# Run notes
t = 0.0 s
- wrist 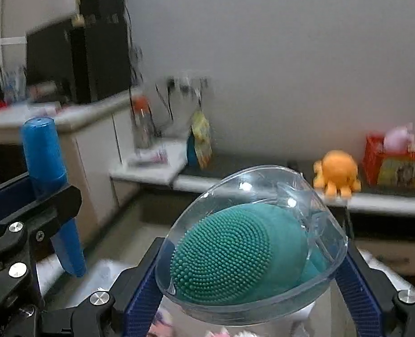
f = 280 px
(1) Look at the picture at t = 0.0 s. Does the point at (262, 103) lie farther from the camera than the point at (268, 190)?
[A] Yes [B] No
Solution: [A]
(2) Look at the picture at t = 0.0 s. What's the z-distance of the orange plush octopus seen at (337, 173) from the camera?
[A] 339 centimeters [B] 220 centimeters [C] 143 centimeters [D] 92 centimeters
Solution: [D]
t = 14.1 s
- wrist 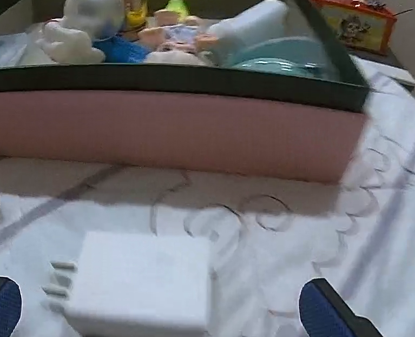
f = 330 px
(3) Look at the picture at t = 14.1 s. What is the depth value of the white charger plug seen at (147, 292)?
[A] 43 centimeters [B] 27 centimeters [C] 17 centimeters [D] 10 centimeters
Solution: [D]
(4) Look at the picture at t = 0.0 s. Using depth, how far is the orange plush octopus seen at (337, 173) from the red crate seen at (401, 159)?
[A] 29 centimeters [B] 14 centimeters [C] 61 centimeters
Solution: [A]
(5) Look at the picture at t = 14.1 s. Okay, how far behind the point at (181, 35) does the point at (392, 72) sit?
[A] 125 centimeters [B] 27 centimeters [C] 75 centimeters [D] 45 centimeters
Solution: [C]
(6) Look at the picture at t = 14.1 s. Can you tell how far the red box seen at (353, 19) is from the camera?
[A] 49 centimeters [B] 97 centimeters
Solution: [B]
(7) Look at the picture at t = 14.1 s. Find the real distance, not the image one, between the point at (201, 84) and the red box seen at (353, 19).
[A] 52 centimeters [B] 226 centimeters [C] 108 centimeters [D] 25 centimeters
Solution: [C]
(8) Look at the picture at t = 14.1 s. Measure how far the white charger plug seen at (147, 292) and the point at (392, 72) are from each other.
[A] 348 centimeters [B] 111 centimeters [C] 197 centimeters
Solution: [B]
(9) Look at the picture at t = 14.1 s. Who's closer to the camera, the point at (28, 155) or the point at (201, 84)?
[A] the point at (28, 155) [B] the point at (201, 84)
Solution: [B]
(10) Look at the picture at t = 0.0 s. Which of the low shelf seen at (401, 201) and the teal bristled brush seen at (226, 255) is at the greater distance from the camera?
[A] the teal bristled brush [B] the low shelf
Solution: [B]
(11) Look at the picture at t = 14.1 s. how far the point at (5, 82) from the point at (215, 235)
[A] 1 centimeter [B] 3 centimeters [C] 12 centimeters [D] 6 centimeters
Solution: [C]
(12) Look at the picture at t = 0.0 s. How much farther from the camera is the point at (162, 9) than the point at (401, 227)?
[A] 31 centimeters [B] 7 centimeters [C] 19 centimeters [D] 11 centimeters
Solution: [A]
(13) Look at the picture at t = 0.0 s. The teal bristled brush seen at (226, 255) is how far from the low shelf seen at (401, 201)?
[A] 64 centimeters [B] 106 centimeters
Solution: [B]
